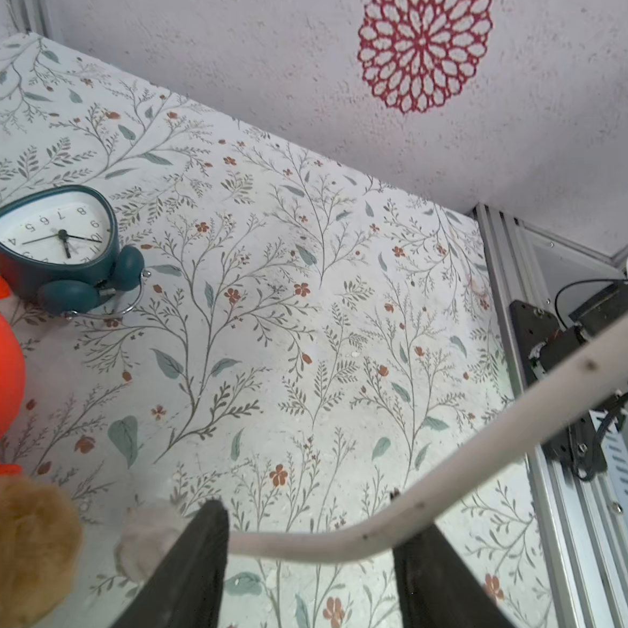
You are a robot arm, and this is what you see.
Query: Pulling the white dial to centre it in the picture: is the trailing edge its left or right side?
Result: left
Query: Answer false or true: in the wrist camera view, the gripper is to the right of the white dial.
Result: true
